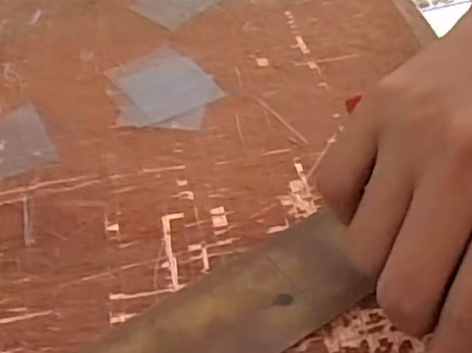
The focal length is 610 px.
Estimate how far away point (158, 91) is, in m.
0.35
